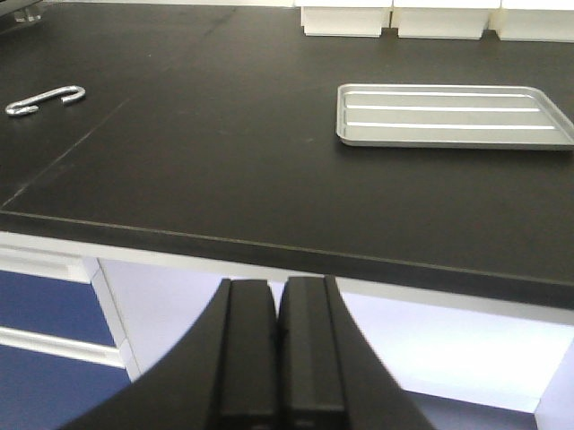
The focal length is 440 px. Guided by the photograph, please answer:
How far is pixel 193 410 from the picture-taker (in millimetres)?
69

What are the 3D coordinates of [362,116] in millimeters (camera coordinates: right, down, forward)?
(105, -96, 542)

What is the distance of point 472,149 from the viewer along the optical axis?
46.8cm

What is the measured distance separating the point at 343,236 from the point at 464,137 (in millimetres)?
217

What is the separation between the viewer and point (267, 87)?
0.63m

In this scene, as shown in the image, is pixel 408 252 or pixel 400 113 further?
pixel 400 113

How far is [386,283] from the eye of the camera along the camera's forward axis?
1.147 feet

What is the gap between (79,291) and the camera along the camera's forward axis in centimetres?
51.8

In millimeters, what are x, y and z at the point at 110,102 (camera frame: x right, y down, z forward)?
(-224, -126, 604)

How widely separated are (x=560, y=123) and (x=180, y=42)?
0.63 meters

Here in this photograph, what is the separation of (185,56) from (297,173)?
16.44 inches

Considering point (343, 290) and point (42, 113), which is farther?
point (42, 113)

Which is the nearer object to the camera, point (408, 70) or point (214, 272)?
point (214, 272)

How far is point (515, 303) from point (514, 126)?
0.813 ft

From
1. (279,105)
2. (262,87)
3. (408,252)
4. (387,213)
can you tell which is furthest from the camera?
(262,87)

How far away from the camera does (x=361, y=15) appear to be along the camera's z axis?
2.600ft

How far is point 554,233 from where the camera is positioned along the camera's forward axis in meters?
0.36

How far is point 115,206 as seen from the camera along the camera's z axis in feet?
1.35

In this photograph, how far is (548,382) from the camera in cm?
85.5

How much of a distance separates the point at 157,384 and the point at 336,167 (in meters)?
0.39

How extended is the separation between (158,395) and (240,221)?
1.026 ft

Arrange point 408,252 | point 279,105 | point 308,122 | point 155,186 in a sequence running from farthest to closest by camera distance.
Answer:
point 279,105, point 308,122, point 155,186, point 408,252

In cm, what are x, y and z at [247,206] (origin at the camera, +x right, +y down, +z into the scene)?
(-2.6, 1.0, 40.2)
